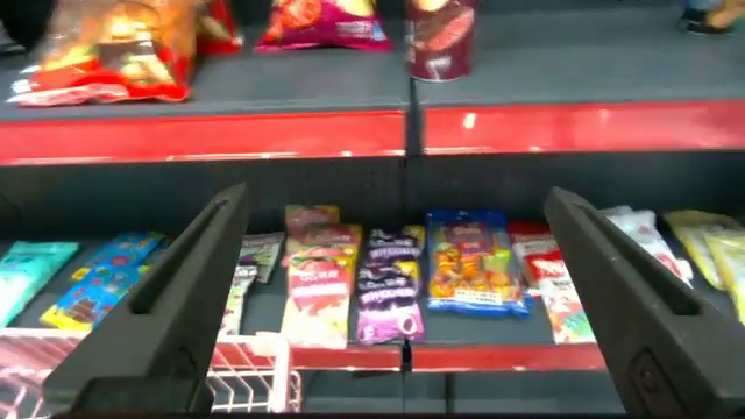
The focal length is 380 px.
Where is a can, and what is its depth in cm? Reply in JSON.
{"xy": [440, 19], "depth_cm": 33.5}
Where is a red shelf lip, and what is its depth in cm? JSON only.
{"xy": [702, 123], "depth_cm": 32.0}
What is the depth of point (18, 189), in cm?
76.8
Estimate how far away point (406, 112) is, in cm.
33.0
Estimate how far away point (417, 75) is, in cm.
38.0
